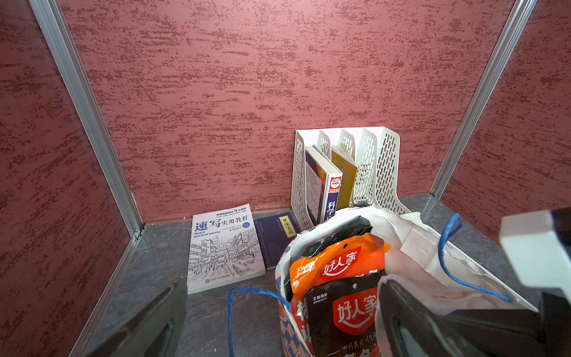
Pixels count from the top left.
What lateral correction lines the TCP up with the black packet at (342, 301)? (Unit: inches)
Just about 3.5 inches to the right.
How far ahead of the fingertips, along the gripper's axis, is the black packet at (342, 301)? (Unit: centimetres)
Around 13.1 centimetres forward.
